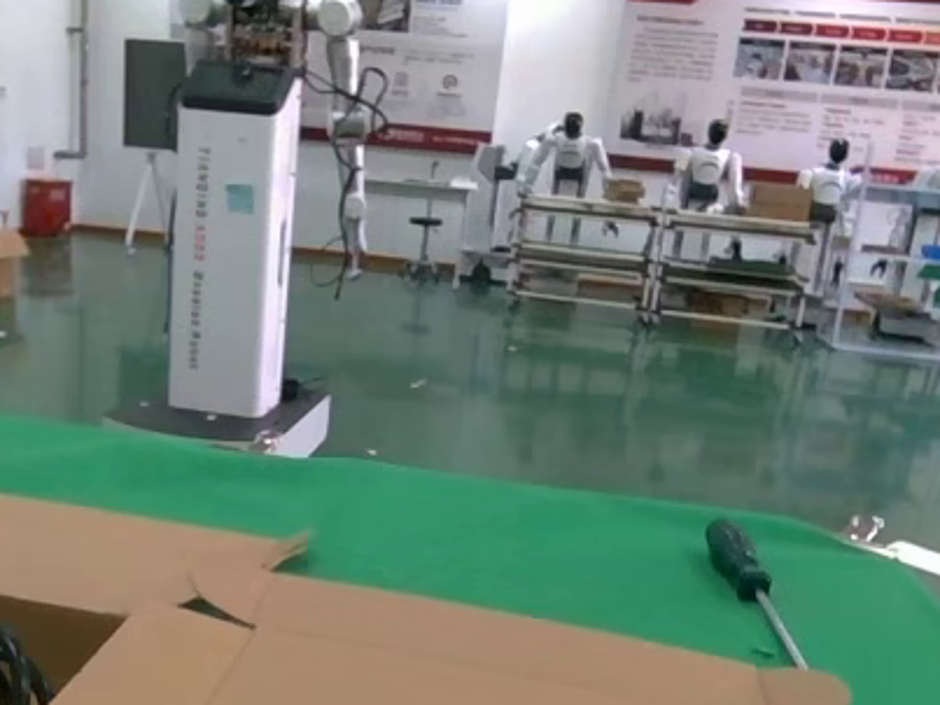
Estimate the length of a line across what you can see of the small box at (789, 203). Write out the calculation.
Real span ≈ 37.1 cm
Edges: (753, 200), (811, 205)
Span in the image = sqrt((811 - 753)^2 + (205 - 200)^2) = 58 px
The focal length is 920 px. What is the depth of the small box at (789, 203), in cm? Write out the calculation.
Distance = focal length * real span / span in the image = 920 * 37.1 / 58 = 588.5 cm
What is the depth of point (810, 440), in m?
3.99
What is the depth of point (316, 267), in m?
6.02
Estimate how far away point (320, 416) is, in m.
2.86
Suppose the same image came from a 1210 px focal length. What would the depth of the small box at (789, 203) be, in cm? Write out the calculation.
Distance = focal length * real span / span in the image = 1210 * 37.1 / 58 = 774.0 cm
